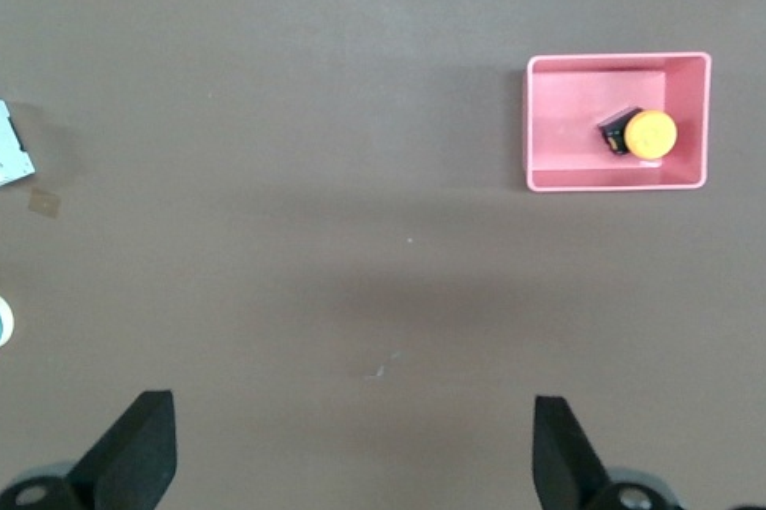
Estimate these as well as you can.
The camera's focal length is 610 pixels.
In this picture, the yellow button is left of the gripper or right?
Right.
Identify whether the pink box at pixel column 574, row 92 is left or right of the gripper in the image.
Right.
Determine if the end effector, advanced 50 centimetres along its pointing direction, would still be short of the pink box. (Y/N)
N.
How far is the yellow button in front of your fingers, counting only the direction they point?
32 centimetres.
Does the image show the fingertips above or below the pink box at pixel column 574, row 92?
Below.
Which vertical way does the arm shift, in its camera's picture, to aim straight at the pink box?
Up.
